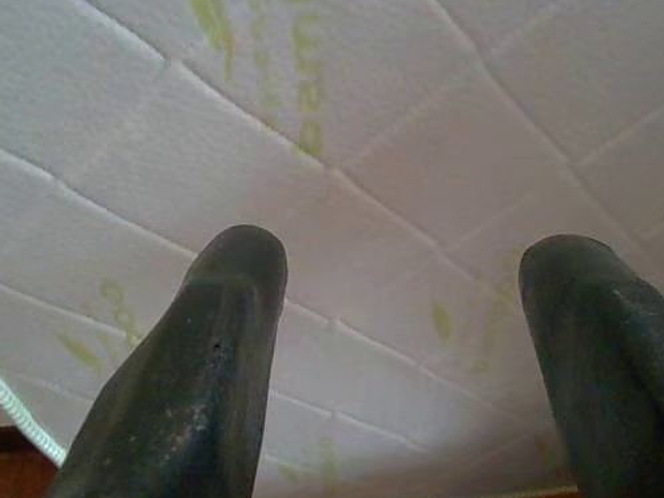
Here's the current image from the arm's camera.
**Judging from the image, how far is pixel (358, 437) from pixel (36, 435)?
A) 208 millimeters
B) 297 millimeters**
B)

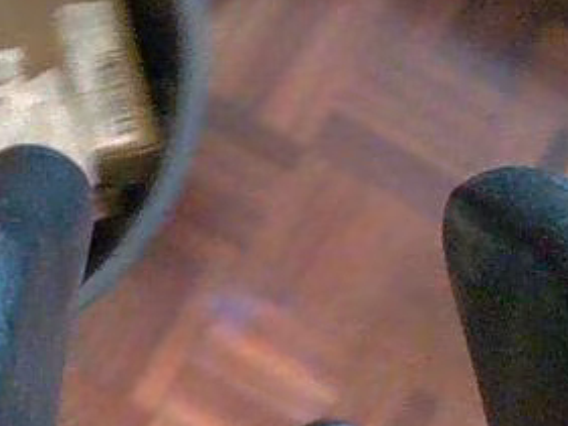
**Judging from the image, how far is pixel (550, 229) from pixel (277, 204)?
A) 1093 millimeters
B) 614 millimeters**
B)

